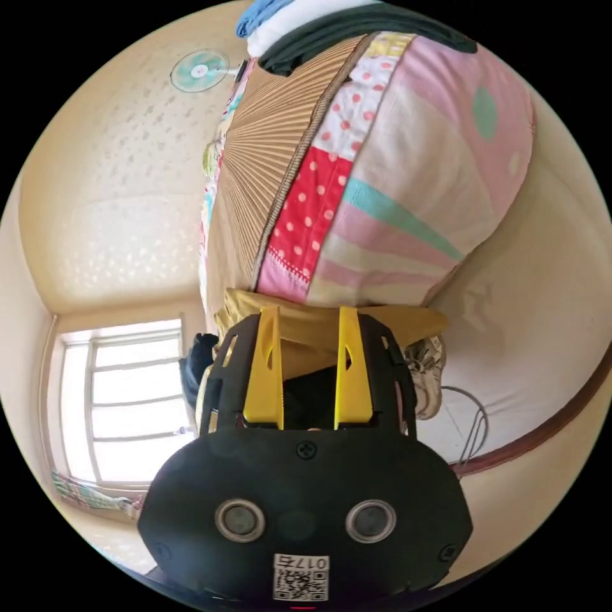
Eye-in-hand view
> What's the z-distance of point (164, 342) from the camera? (in m) A rough figure will do.
It's roughly 1.9 metres from the lens.
> Can you tell if point (193, 320) is more than 4.9 metres away from the camera?
Nope.
> From the camera's point of view, is point (158, 371) or point (199, 196) farther away?
It would be point (158, 371).
> Along the viewing direction, how far away is point (175, 422)? (in m) A rough figure will do.
1.4 metres, roughly.
